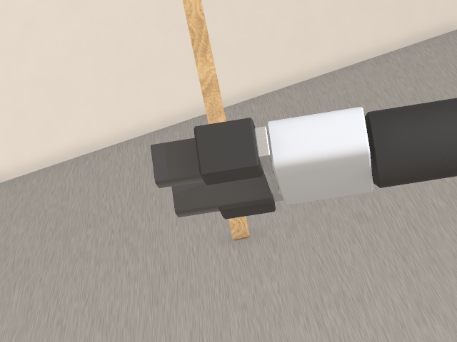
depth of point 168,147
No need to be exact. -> 31 inches
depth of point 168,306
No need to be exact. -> 107 inches
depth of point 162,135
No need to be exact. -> 156 inches
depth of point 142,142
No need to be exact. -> 154 inches
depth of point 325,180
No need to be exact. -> 32 inches
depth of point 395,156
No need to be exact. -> 31 inches
